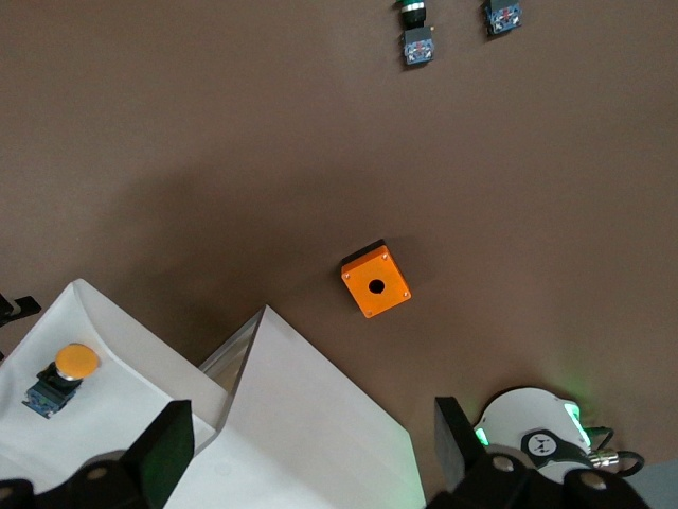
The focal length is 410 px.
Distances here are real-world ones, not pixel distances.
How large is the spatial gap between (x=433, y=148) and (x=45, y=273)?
0.63 m

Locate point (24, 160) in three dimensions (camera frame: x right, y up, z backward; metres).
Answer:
(-0.455, 0.137, -0.584)

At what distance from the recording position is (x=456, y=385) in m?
0.71

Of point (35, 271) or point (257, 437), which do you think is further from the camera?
point (35, 271)

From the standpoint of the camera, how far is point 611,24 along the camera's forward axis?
0.51 m

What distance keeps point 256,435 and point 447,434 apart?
1.101ft

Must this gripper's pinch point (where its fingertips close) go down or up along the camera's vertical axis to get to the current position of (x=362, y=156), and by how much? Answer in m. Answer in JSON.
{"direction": "up", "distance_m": 0.199}

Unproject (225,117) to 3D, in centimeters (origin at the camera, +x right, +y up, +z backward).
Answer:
(-15.9, 19.0, -55.8)

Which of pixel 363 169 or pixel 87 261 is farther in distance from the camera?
pixel 87 261

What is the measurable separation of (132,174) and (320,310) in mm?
344

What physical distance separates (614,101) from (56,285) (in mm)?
868

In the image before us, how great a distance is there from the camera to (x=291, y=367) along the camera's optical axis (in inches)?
22.49

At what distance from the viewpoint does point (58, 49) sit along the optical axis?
0.53 m

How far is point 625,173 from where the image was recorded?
0.57m

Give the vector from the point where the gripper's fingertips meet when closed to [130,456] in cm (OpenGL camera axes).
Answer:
(-4.9, 0.3, 4.9)

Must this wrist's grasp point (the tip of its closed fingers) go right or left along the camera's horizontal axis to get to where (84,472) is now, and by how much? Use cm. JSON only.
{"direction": "left", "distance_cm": 5.3}

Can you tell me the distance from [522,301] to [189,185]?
1.779ft

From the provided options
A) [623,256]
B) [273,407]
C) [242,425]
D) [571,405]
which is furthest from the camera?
[571,405]

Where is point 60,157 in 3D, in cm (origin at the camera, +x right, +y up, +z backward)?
(-40.2, 14.1, -58.1)

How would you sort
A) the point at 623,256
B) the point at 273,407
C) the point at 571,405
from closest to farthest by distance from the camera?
the point at 273,407 → the point at 623,256 → the point at 571,405

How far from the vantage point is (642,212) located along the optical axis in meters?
0.59

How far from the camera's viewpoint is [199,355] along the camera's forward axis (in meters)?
0.69

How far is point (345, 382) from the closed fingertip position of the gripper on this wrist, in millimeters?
538

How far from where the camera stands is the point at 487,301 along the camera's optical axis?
65.1 cm

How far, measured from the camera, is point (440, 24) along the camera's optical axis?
512 millimetres

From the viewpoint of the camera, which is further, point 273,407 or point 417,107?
point 417,107

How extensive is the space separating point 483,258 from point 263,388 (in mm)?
373
